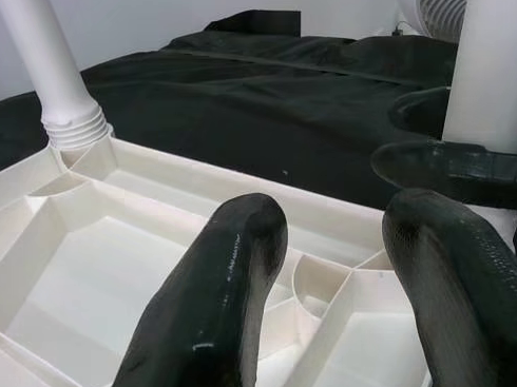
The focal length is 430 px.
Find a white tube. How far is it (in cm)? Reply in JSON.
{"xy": [74, 120], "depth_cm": 34.1}
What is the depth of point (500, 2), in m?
0.175
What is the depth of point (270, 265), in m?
0.088
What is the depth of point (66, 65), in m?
0.334
